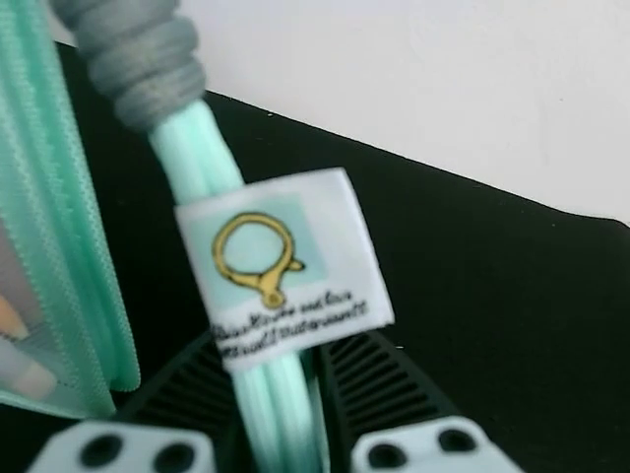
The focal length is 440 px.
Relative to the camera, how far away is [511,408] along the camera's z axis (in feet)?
0.69

